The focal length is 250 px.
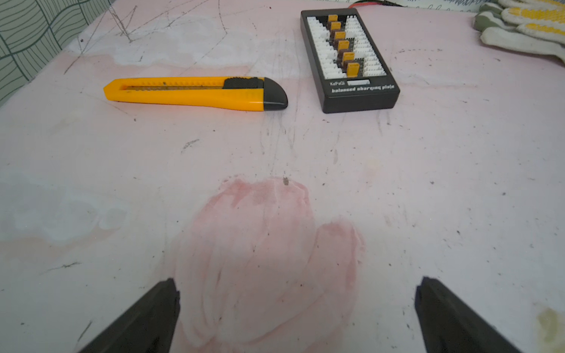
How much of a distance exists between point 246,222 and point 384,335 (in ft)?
0.327

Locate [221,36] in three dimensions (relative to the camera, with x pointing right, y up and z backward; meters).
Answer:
(-0.073, 0.159, -0.299)

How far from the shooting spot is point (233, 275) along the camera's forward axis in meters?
0.160

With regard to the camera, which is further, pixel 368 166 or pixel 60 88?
pixel 60 88

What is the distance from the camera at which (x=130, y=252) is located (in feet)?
0.556

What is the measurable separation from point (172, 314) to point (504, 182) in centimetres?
22.7

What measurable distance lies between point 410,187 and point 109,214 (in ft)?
0.694

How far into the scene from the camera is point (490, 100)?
9.01 inches

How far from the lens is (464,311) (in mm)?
77

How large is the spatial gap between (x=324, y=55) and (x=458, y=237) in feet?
0.608

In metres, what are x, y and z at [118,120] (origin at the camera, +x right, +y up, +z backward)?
(-0.142, 0.047, -0.229)

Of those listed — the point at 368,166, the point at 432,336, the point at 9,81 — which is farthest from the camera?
the point at 9,81

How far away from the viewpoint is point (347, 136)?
21.2cm

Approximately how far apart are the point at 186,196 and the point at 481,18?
1.293ft

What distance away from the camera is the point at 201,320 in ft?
0.488

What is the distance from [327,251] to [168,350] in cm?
9.5

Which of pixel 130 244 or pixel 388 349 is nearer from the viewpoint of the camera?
pixel 388 349

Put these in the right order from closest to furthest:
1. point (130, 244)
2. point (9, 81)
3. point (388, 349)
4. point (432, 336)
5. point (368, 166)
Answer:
1. point (432, 336)
2. point (388, 349)
3. point (130, 244)
4. point (368, 166)
5. point (9, 81)

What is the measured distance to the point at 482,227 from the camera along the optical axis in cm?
16.7

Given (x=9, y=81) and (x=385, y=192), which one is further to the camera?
(x=9, y=81)

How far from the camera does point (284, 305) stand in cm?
15.1

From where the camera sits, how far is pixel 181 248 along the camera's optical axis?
0.556 ft

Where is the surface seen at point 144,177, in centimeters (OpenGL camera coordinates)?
(-10.2, 0.1, -19.7)
